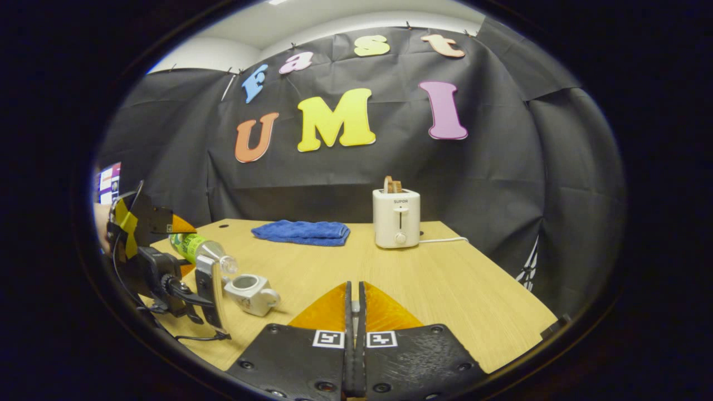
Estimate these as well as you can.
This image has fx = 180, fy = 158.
Input: What's the straight distance from the folded blue cloth at 301,233 over to the white toaster at 395,217 (mm)? Number only.
Output: 325
Input: What depth would a depth sensor at the camera report for the white toaster at 395,217 (mm)? Number only.
Output: 456
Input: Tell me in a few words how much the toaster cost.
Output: Can't tell from the photo.
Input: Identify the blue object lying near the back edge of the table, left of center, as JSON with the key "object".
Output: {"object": "folded cloth"}
Input: Give the depth of the folded blue cloth at 301,233 relative to the camera. I need it in mm. Number only.
Output: 577
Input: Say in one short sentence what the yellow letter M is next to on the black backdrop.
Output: The yellow M is between the orange U and the purple I.
